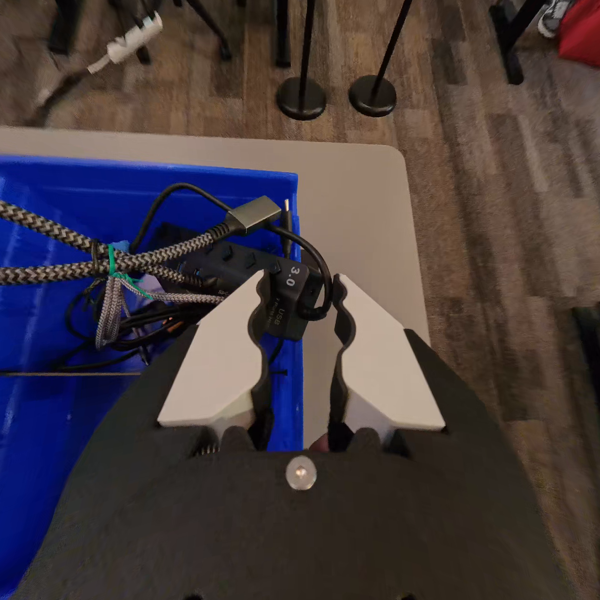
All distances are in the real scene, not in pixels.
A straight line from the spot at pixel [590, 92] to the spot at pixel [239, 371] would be 97 inches long.
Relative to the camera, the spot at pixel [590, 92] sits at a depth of 56 inches.
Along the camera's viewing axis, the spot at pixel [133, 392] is 3 inches out.
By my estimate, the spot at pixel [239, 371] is 3 inches from the camera.
